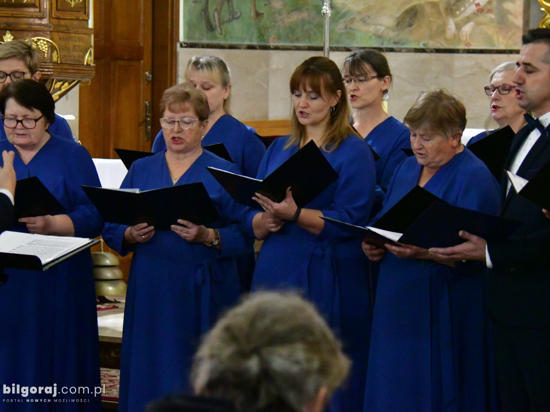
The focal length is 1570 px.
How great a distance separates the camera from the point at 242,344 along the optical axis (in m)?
2.50

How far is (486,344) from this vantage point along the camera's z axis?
6252 mm

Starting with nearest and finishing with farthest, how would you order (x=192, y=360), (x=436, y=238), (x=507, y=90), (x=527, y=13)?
(x=436, y=238)
(x=192, y=360)
(x=507, y=90)
(x=527, y=13)

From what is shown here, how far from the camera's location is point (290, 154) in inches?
266

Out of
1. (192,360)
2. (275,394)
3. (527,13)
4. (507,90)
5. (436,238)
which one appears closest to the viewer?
(275,394)

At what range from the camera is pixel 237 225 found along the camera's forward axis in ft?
22.4

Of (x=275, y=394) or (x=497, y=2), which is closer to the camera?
(x=275, y=394)

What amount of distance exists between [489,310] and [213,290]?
1411 mm

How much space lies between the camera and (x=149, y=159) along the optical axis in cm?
698

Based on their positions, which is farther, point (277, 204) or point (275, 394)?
point (277, 204)

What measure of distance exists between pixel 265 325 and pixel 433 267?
12.1 feet

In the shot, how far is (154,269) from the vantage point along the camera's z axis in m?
6.68

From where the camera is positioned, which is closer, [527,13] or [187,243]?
[187,243]

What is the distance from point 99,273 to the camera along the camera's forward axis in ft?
34.4

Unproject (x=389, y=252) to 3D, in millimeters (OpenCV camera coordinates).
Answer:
(464, 187, 6343)

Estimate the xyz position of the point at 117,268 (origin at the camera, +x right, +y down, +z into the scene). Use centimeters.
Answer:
(-106, 42, 1063)

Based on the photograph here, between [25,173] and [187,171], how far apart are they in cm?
72

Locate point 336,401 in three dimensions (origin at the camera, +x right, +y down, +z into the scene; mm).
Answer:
(256, 820, 6580)

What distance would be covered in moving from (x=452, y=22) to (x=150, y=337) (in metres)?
12.2

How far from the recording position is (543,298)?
18.0ft

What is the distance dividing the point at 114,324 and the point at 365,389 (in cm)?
384

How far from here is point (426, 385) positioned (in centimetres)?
607

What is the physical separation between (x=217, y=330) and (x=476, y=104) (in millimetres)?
15691
